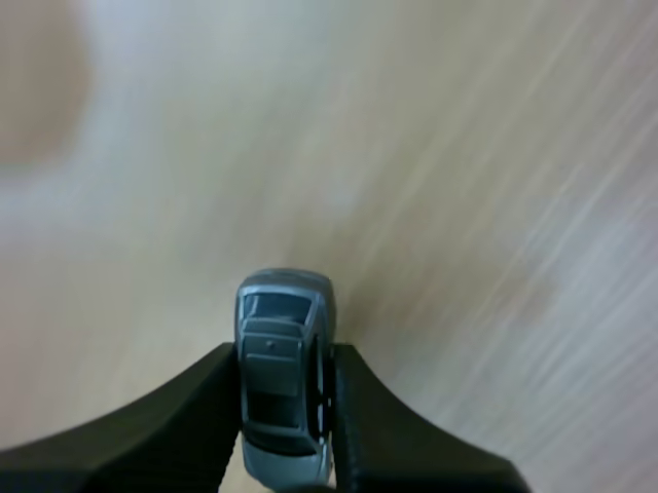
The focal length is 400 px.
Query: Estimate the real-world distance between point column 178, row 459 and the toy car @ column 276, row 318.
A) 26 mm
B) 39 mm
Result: B
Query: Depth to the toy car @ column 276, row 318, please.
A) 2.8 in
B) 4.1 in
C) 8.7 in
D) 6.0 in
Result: B
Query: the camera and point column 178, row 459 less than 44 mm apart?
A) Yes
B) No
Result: B
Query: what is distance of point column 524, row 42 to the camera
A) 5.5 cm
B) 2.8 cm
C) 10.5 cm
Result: C
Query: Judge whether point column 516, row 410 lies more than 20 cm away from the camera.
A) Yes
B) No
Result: B
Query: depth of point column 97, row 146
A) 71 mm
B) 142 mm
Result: B
